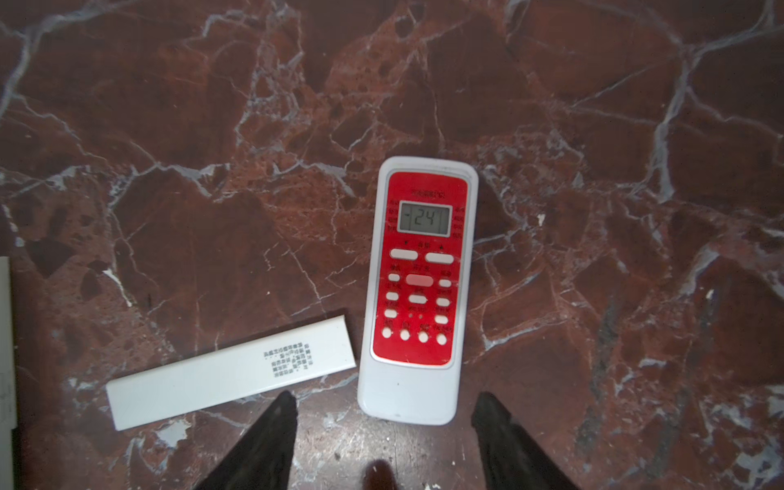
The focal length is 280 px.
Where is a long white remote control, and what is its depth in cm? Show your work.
Pixel: (426, 196)
Opposite edges: (405, 422), (430, 159)
Size in pixels = √((430 - 405)² + (422 - 159)²) = 264 px
Actual size ≈ 13.4 cm
Depth = focal length × actual size / size in pixels = 280 × 13.4 / 264 = 14.2 cm
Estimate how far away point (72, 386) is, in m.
0.17
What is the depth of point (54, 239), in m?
0.17
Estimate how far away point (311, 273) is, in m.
0.17
